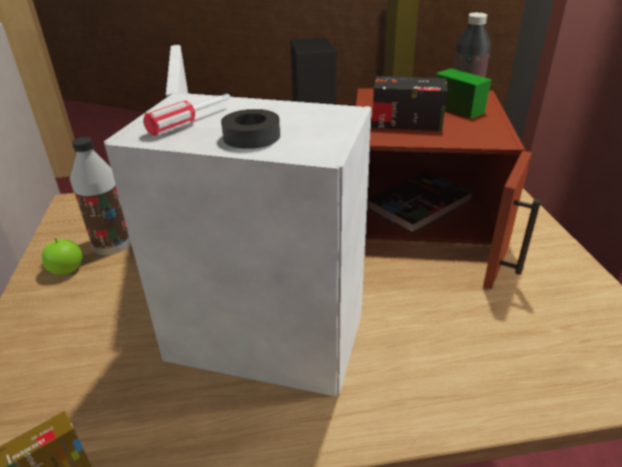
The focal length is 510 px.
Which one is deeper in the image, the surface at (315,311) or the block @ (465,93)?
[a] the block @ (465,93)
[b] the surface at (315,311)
[a]
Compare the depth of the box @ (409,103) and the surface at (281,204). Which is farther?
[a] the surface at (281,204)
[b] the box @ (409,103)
[b]
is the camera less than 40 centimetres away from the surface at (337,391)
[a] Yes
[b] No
[b]
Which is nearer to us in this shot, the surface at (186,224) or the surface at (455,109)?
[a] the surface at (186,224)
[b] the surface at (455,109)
[a]
